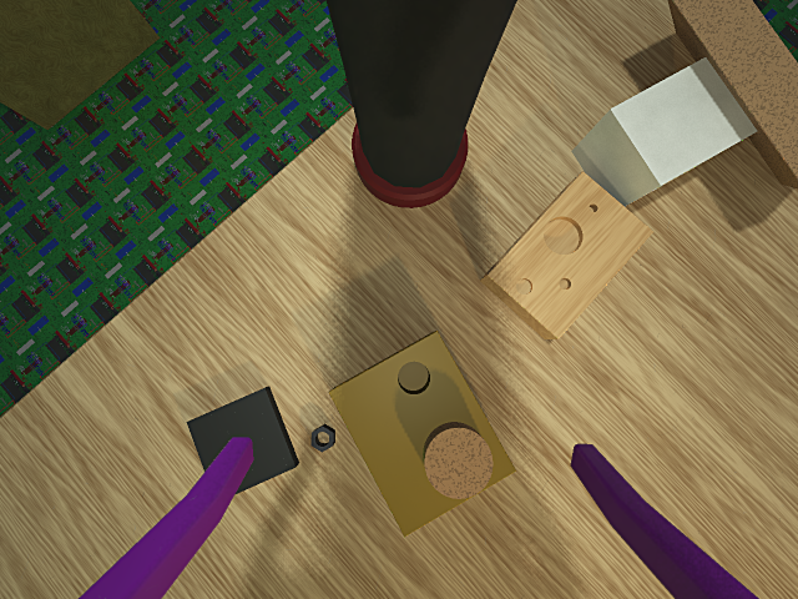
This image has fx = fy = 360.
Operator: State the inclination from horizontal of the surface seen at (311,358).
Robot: 0 degrees
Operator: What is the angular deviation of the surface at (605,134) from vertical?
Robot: 0 degrees
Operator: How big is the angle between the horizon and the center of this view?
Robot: 84 degrees
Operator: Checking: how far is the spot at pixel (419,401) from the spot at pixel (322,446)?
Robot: 8 centimeters
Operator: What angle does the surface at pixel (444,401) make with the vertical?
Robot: 90 degrees
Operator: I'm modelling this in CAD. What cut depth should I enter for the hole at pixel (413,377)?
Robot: 2 centimeters
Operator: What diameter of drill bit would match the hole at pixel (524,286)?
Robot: 1 centimeter
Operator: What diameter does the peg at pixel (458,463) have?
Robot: 4 centimeters
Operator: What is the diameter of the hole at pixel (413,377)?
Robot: 2 centimeters
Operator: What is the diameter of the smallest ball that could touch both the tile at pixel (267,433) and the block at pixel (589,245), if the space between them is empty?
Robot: 18 centimeters
